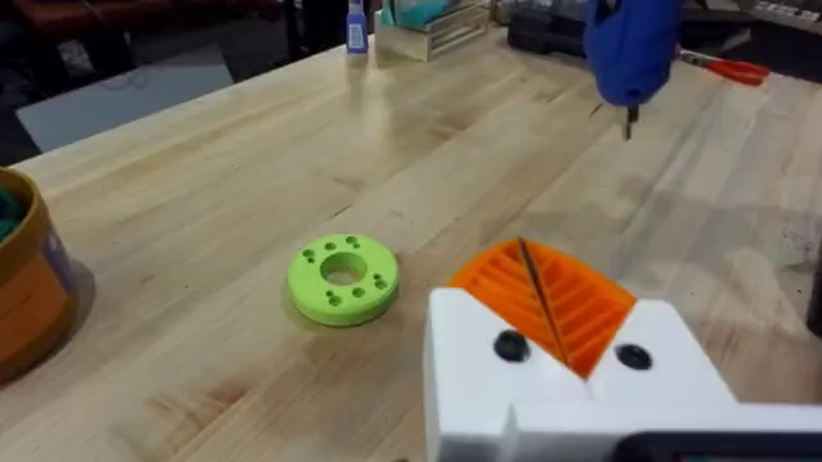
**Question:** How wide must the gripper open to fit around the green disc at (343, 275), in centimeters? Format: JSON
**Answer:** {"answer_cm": 9}

